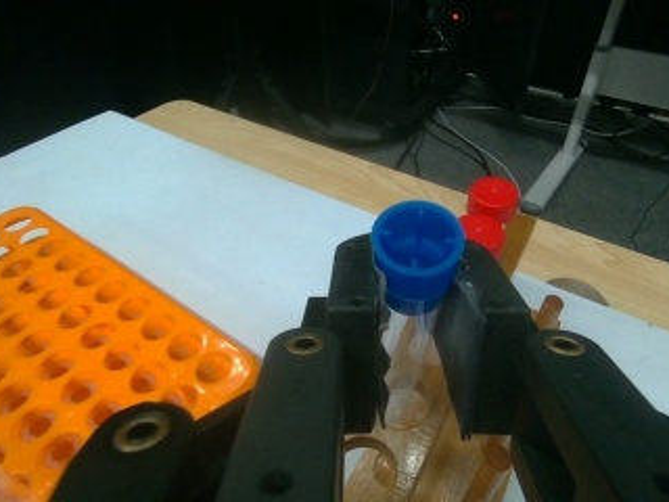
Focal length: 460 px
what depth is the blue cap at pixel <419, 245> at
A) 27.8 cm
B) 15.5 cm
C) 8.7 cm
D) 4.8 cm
C)
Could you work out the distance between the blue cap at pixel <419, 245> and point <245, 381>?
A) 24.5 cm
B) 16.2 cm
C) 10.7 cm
B)
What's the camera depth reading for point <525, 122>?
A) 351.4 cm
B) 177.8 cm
B)
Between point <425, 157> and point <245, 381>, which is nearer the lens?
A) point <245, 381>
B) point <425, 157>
A)
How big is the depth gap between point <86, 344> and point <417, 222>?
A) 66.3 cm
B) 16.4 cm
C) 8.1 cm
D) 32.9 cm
B)
